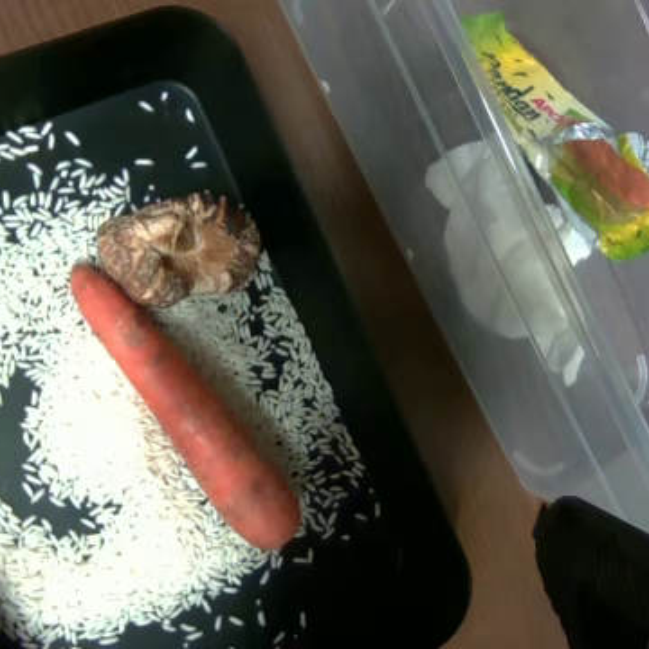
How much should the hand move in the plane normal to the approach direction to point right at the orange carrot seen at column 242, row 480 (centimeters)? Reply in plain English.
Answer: Shift 0.7 cm left and 7.9 cm down.
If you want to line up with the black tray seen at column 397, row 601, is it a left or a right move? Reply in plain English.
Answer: Right, no doubt.
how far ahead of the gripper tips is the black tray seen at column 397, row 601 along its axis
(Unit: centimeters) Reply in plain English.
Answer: Estimated 11.2 cm.
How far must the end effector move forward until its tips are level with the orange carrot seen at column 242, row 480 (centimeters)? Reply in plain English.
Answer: Close to 10.4 cm.
